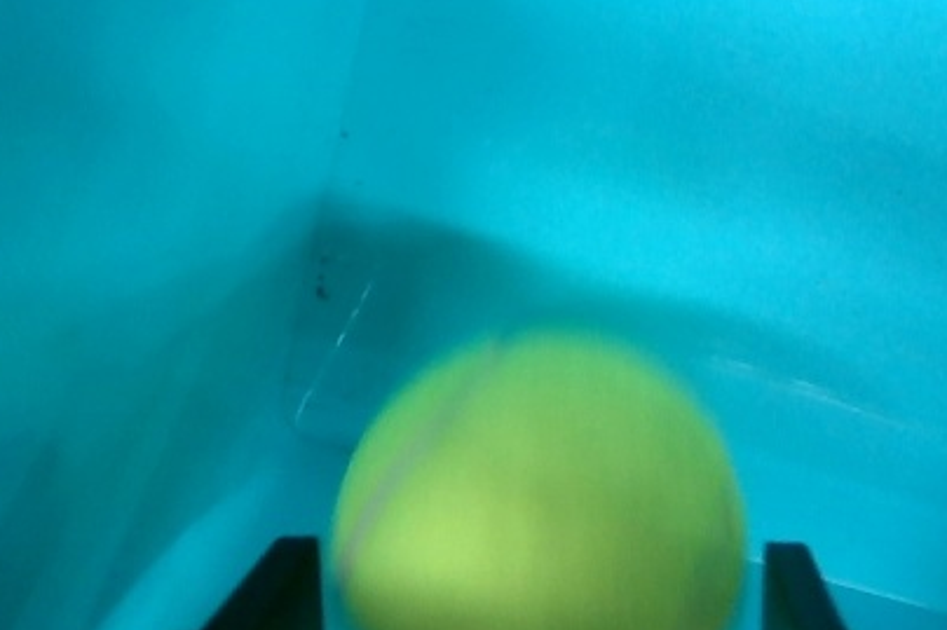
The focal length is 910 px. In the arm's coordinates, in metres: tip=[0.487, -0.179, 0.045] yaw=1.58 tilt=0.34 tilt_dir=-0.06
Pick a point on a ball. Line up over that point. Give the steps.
Ball: at (537, 549)
Where the gripper would land: (548, 574)
Gap right in the picture ≈ 0.001 m
Gap up in the picture ≈ 0.029 m
Picture right, in the arm's axes = (cos(yaw), sin(yaw)) = (cos(1.58), sin(1.58)) = (-0.009, 1.000)
Picture up, in the arm's axes = (-sin(yaw), cos(yaw)) = (-1.000, -0.009)
Move = gap right × picture right + gap up × picture up = 0.001 × (-0.009, 1.000) + 0.029 × (-1.000, -0.009) = (-0.029, 0.001) m
Target = tip + move = (0.487, -0.179) + (-0.029, 0.001) = (0.458, -0.178) m
Length of the move = √((-0.029)² + 0.001²) = 0.029 m
Lined up already (within 0.02 m)? 0.029 ≥ 0.02, so no
